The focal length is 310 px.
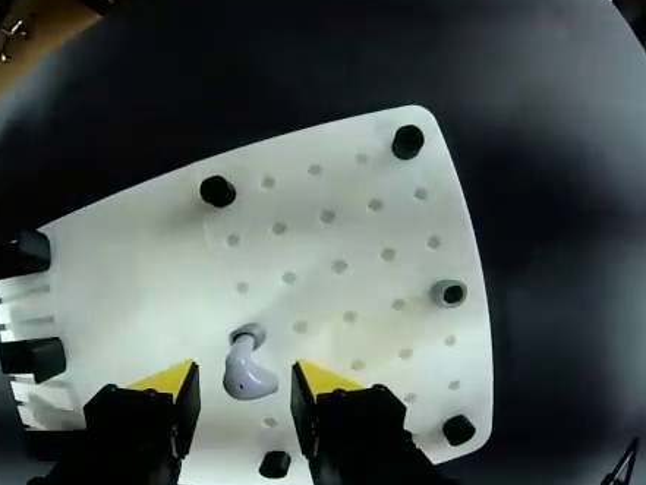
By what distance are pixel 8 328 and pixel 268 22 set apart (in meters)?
0.267

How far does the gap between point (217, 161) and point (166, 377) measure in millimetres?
92

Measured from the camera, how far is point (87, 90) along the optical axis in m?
0.148

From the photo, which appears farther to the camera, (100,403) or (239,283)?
(239,283)

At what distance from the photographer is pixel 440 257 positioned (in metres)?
0.120

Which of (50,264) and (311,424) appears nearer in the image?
(311,424)

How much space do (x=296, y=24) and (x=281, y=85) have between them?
4.6 centimetres

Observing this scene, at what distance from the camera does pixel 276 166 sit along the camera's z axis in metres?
0.127

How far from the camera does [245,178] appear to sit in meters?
0.127

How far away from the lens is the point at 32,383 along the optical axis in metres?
0.119

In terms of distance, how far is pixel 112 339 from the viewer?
0.121 metres

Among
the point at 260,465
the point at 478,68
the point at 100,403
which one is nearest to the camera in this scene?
the point at 100,403

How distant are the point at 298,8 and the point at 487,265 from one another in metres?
0.168

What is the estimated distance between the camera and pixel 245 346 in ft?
0.335

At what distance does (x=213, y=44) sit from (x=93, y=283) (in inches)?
5.88

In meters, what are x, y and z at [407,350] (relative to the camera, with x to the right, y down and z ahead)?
(0.036, 0.042, 0.116)

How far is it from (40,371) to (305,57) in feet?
0.673

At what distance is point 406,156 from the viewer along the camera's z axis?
12.1cm

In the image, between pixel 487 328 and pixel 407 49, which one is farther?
pixel 407 49

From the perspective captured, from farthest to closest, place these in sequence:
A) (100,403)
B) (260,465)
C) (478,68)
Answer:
(478,68) > (260,465) > (100,403)

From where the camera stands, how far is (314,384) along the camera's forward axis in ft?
0.298

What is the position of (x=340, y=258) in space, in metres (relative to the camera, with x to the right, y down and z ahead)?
(0.007, 0.006, 0.122)

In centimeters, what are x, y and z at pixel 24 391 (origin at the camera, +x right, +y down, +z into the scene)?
(-19.9, 10.6, 11.9)
